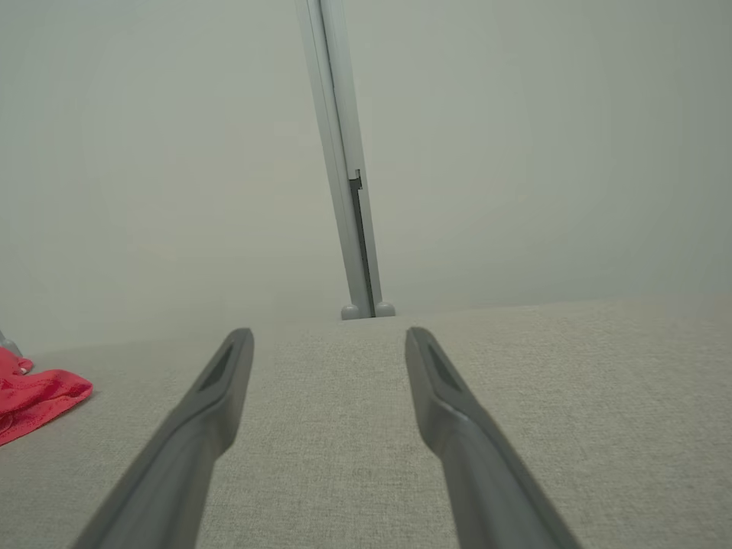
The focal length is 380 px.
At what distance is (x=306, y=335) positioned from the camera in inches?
16.63

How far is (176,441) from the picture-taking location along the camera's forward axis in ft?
0.209

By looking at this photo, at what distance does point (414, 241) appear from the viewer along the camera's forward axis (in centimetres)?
71.9

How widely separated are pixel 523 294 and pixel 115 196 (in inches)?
32.42

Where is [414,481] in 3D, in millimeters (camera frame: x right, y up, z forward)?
(28, -119, 213)

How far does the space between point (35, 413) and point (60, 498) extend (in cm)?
14.1

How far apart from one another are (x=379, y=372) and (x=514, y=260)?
481mm

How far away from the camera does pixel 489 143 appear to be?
0.648 meters

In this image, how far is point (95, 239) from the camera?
768mm

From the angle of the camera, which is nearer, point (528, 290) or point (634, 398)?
point (634, 398)

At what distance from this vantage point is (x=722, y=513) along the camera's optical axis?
7.13 inches

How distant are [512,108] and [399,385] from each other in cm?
51.3

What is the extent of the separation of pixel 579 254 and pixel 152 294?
86.2cm

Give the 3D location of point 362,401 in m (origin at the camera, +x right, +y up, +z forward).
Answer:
(-0.002, -0.098, 0.285)

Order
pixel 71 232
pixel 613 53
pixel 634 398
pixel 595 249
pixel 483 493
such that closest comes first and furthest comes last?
1. pixel 483 493
2. pixel 634 398
3. pixel 613 53
4. pixel 595 249
5. pixel 71 232

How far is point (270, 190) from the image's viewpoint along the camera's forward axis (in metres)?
0.704

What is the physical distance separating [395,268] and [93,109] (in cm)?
64.1

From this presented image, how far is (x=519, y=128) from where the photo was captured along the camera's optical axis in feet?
2.090

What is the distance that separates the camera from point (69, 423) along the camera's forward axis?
30.2 centimetres

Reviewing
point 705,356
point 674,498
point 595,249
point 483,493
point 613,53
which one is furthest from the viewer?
point 595,249

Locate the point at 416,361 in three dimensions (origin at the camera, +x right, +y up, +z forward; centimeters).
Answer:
(1.3, -2.2, 9.6)

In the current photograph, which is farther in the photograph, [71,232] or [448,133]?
[71,232]

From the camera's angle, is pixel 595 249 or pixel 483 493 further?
pixel 595 249
